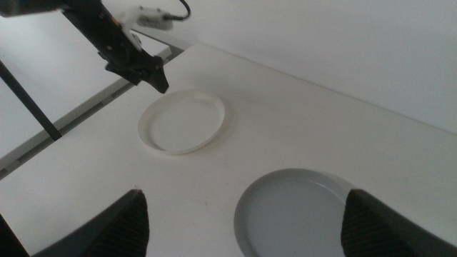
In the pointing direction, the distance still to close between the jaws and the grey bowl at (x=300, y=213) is 0.327 m.
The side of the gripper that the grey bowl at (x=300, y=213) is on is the right.
